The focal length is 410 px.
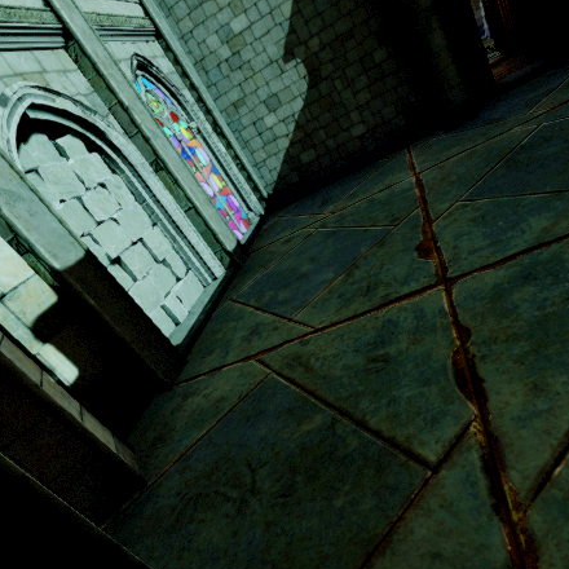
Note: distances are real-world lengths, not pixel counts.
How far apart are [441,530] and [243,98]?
10.2 meters

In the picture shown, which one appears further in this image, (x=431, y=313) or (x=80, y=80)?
(x=80, y=80)

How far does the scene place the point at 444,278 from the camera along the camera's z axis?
4305 mm

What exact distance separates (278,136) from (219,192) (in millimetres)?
2053

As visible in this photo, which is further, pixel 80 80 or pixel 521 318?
pixel 80 80

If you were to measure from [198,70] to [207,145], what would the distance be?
180 cm

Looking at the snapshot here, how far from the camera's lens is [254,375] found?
486 centimetres

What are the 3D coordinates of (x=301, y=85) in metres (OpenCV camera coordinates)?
(0.45, -4.72, 9.86)

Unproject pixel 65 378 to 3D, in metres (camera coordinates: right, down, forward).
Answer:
(-2.43, 1.05, 4.94)

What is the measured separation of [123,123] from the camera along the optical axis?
7.56m

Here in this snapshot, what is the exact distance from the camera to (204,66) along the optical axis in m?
10.2

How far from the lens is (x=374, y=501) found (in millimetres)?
2682

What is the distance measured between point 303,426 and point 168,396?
2.59 meters

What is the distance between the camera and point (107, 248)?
22.1 feet

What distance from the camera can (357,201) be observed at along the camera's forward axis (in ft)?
26.9

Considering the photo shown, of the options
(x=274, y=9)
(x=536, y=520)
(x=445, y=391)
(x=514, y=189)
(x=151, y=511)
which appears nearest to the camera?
(x=536, y=520)

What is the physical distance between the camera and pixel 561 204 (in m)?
4.20

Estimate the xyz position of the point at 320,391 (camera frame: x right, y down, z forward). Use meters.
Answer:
(0.35, 1.02, 3.94)

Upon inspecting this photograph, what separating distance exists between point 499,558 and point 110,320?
4706mm

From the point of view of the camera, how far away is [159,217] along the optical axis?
7.89 metres

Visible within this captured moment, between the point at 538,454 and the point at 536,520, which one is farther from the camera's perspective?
the point at 538,454

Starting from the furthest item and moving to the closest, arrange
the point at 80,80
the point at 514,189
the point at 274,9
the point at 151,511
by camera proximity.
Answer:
the point at 274,9, the point at 80,80, the point at 514,189, the point at 151,511

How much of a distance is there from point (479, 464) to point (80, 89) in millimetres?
7753
